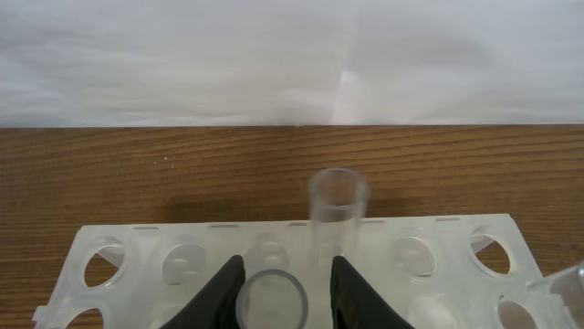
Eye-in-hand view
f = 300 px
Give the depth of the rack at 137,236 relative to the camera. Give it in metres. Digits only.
0.122
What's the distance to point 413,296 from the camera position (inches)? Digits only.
4.3
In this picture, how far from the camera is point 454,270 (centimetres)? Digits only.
11.2
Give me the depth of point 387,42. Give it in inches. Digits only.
8.5
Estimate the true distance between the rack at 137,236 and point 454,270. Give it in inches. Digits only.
5.0
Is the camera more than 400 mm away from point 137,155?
no
